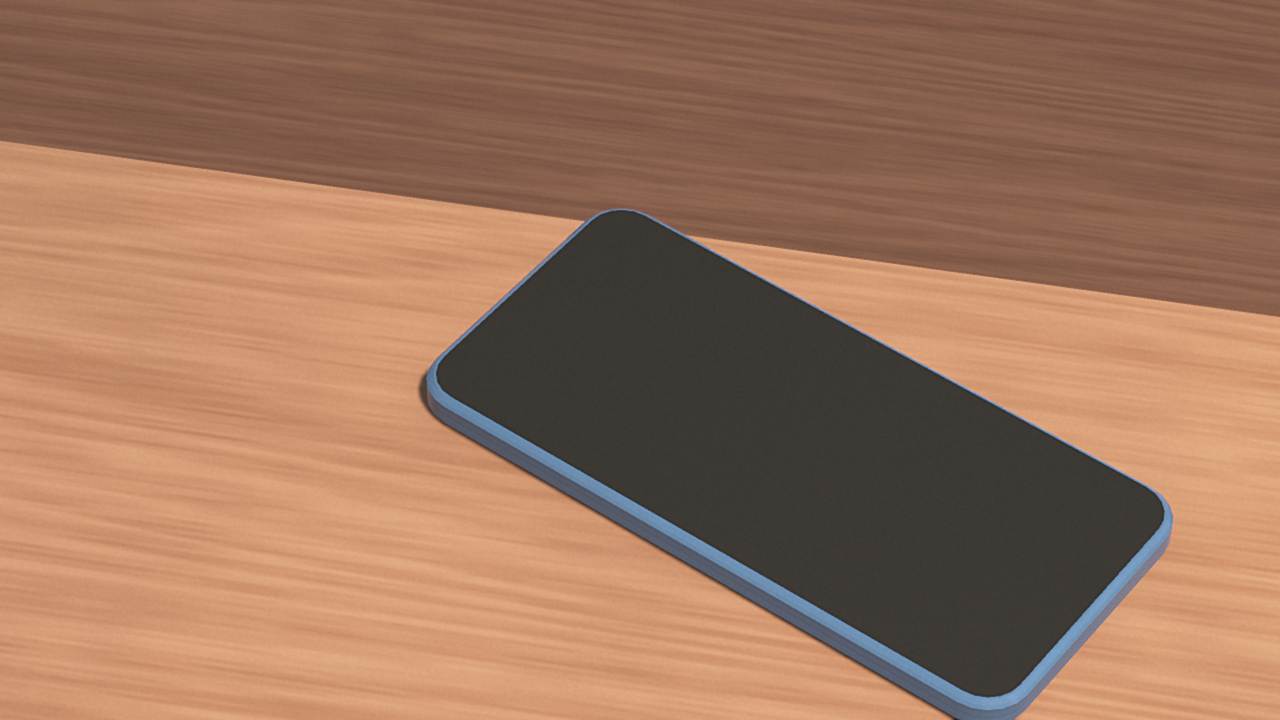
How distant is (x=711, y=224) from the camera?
2007mm

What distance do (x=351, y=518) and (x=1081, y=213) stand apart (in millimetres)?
1134

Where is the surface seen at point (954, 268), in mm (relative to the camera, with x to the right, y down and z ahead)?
(143, -42, 1991)

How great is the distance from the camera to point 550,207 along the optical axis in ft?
6.60

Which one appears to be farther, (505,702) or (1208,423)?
(1208,423)

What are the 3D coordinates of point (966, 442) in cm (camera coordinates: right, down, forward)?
(6.9, 1.7, 92.7)

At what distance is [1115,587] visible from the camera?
90.1 centimetres

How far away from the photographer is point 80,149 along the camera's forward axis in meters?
2.03

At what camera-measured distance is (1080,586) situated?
0.90 meters

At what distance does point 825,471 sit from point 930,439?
0.96 inches

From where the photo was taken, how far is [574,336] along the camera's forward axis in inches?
37.22

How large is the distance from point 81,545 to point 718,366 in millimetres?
141

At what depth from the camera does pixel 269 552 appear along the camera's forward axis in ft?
2.99

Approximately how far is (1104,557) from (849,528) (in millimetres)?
53

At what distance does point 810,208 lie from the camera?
2.02 metres

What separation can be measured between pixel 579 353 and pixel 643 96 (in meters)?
1.13

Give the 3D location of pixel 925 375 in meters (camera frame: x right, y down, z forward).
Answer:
(0.061, 0.003, 0.940)

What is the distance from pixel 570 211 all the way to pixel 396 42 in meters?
0.14

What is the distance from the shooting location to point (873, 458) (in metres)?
0.92
